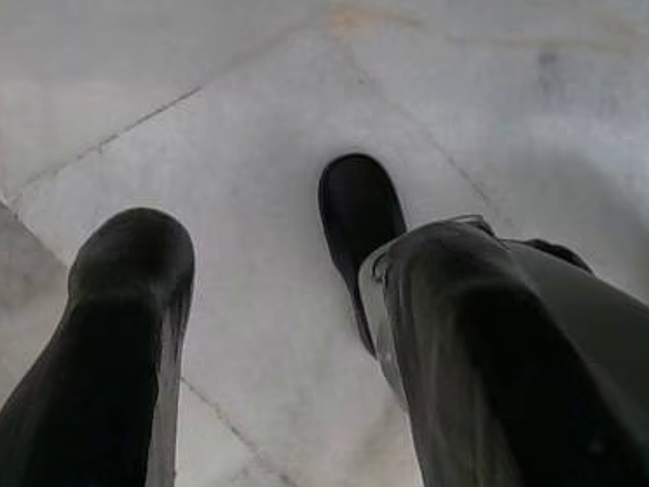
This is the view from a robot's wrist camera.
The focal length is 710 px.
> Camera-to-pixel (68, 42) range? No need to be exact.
61 centimetres
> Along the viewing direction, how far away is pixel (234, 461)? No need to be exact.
68 centimetres
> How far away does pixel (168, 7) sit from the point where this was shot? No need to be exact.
61 centimetres
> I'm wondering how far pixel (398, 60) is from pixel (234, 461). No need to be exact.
41 centimetres
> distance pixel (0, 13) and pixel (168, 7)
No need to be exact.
15 centimetres
